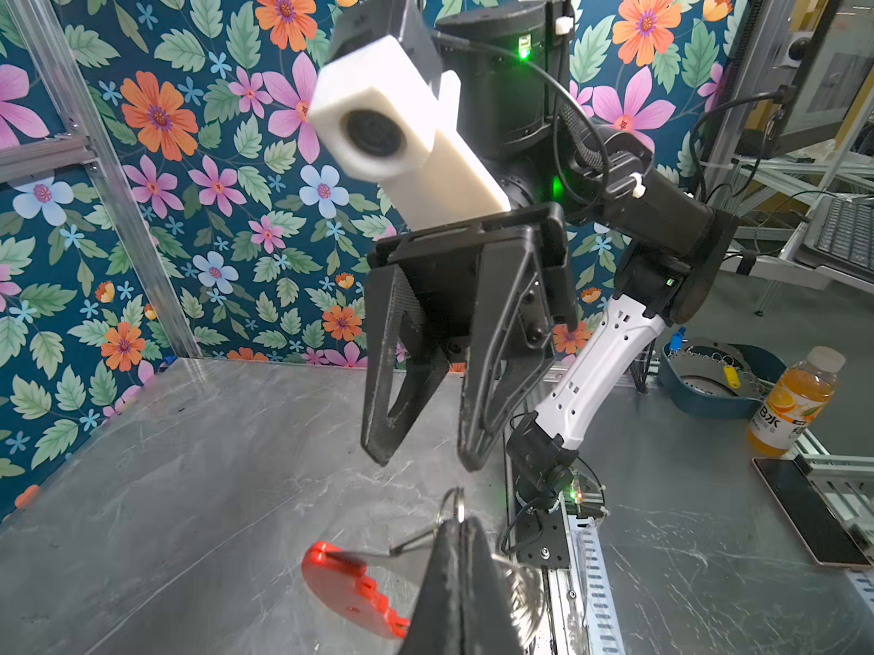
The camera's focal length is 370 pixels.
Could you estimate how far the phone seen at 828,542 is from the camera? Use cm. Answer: 53.8 centimeters
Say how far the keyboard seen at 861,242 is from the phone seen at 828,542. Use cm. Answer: 40.5 centimeters
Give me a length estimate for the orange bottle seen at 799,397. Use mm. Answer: 198 millimeters
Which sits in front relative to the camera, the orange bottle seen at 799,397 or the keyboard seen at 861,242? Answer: the keyboard
